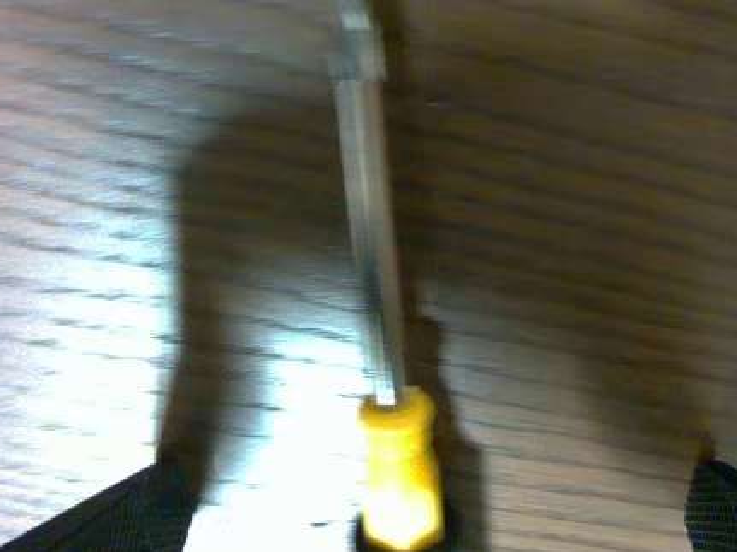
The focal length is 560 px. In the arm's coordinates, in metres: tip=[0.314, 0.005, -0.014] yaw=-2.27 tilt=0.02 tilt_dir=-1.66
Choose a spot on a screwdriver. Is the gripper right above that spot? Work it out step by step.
Screwdriver: pixel (409, 546)
Spot straight below the gripper: (431, 508)
Error right in the image ≈ -0.003 m
Error up in the image ≈ 0.004 m
Image right, in the arm's axes = (cos(yaw), sin(yaw)) = (cos(-2.27), sin(-2.27)) = (-0.644, -0.765)
Image up, in the arm's axes = (-sin(yaw), cos(yaw)) = (0.765, -0.644)
Move = error right × image right + error up × image up = -0.003 × (-0.644, -0.765) + 0.004 × (0.765, -0.644) = (0.005, 0.000) m
Goal = tip + move = (0.314, 0.005) + (0.005, 0.000) = (0.319, 0.005) m
Length of the move = √(0.005² + 0.000²) = 0.005 m
Lined up (within 0.02 m)? 0.005 < 0.02, so yes
